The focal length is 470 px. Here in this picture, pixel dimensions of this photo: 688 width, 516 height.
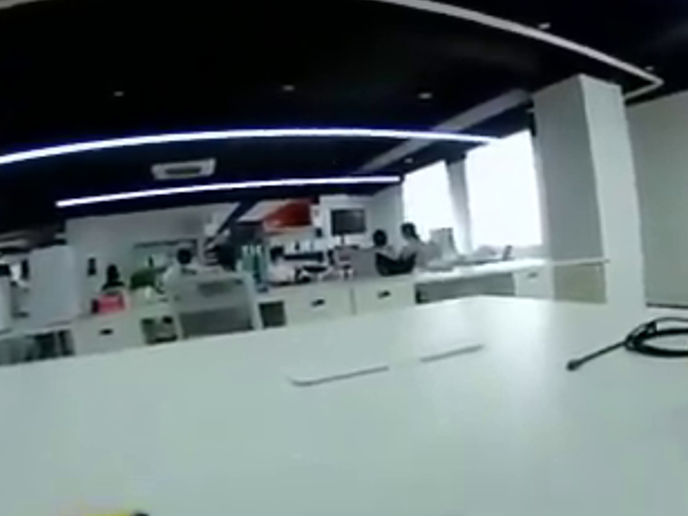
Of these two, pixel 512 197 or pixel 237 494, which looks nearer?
pixel 237 494

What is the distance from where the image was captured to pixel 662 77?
411.0 cm

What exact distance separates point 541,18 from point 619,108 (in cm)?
171.9

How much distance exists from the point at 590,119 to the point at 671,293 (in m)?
2.247

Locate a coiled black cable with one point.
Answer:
(651,333)

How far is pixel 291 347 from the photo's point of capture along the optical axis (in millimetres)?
888

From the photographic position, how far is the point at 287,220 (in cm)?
641.5

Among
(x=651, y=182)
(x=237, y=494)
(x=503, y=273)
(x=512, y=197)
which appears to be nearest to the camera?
(x=237, y=494)

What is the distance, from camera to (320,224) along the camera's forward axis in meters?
6.552

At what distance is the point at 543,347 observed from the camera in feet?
2.060

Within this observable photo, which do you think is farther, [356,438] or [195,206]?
[195,206]

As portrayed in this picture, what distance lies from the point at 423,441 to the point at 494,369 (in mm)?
224

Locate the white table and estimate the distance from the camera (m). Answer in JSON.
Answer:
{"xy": [251, 434], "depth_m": 0.426}

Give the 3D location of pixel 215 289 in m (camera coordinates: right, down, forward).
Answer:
(-0.622, 0.141, 2.211)

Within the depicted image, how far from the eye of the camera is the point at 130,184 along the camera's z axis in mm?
5827

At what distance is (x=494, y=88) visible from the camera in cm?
476.6

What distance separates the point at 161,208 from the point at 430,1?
4560 mm

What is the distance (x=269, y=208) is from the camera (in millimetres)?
6462

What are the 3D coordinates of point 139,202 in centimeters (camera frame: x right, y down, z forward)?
(-284.2, -79.9, 606.5)
